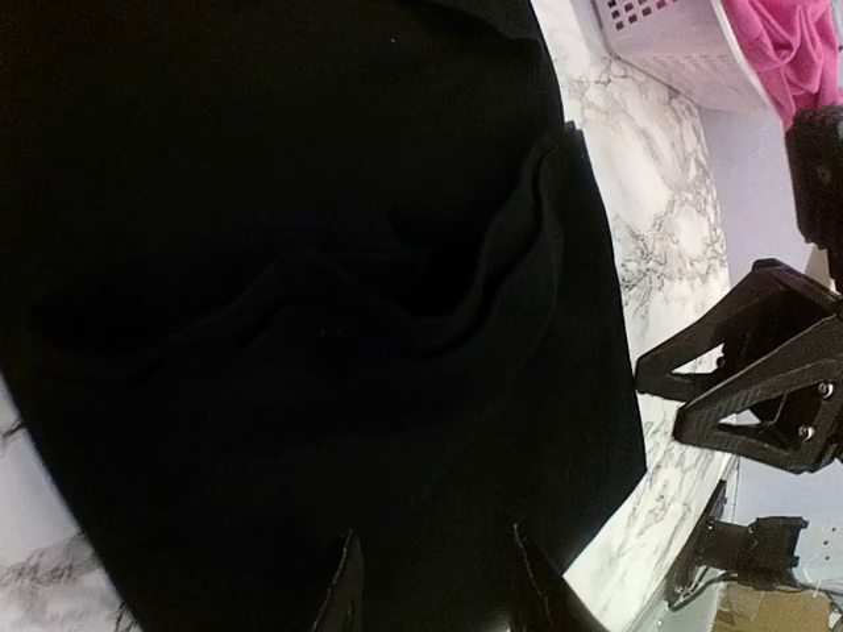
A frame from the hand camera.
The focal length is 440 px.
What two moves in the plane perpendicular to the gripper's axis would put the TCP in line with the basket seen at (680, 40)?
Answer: Move 17.2 cm to the right and 17.1 cm up.
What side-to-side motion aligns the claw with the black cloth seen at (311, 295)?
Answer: Maybe 3.8 cm to the left.
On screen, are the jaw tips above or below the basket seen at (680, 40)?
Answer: The jaw tips appear below the basket seen at (680, 40) in the shot.
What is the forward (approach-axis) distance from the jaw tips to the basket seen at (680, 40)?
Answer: Close to 23.0 cm.
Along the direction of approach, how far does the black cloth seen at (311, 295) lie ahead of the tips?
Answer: The black cloth seen at (311, 295): 6.5 cm.
